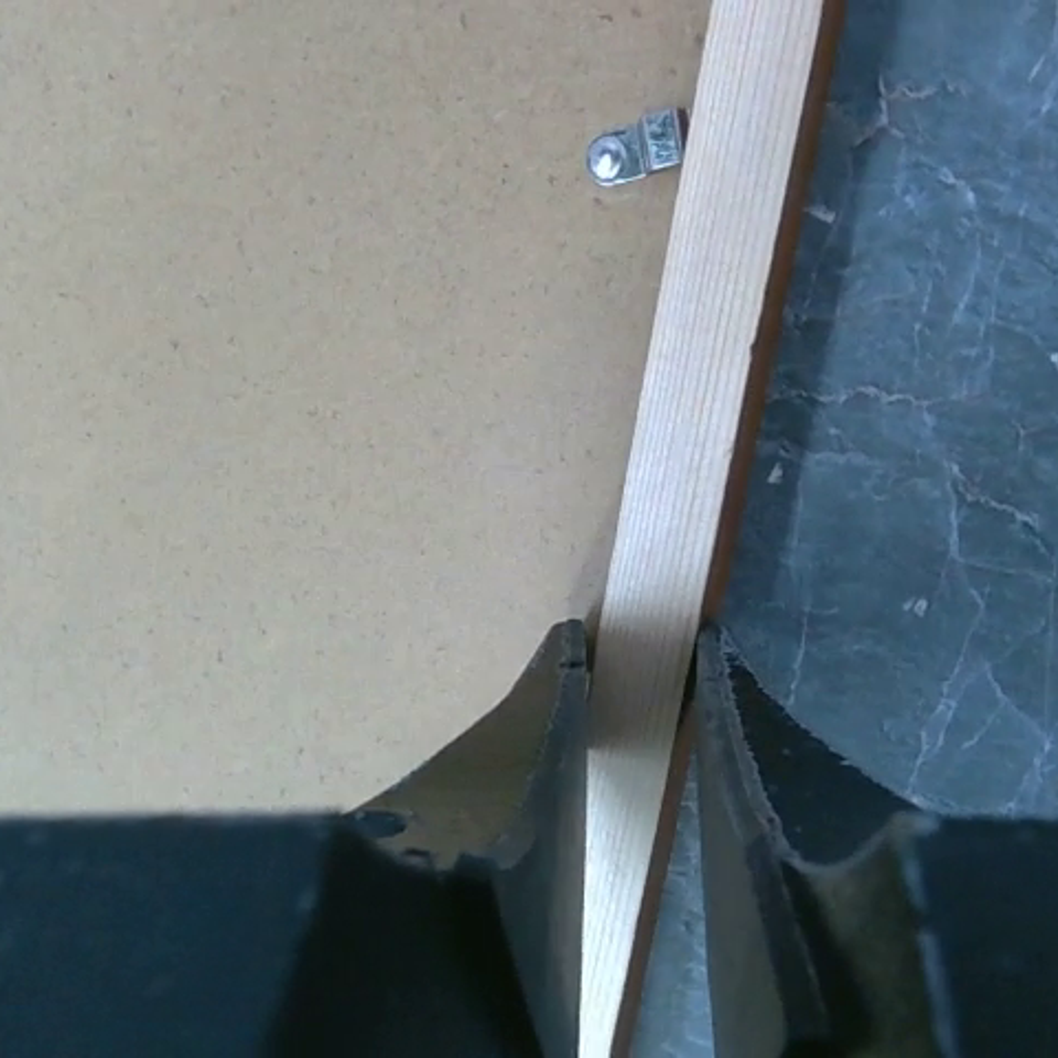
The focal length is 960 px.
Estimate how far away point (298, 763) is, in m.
0.172
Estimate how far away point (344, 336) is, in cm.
15.9
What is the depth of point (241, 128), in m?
0.157
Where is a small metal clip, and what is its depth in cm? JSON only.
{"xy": [635, 148], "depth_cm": 13.3}
